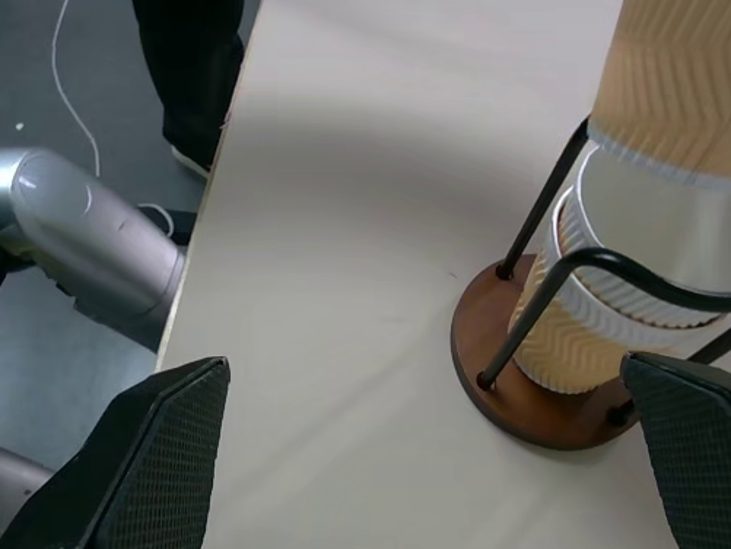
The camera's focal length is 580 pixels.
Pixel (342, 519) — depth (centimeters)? 24.4 cm
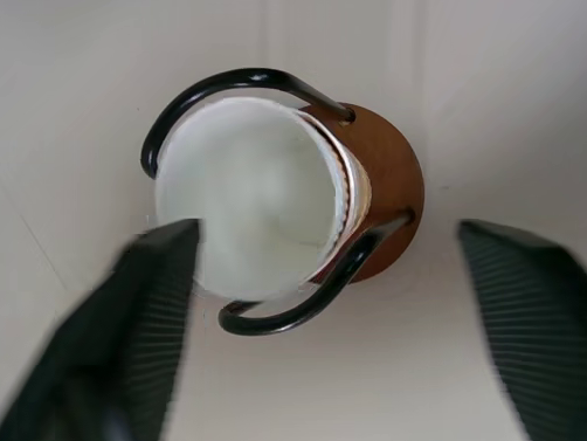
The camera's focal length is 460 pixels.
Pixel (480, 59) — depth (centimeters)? 24.4 cm
